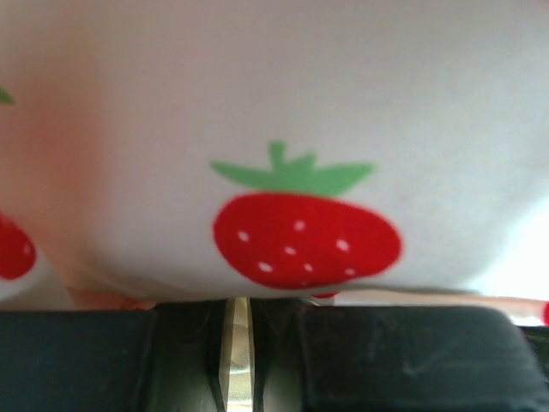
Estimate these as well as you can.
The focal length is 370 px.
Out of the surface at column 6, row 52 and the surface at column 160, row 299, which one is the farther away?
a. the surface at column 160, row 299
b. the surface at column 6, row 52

a

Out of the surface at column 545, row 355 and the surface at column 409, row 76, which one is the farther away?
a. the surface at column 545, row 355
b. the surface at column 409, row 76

a

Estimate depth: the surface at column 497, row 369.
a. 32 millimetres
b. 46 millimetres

a

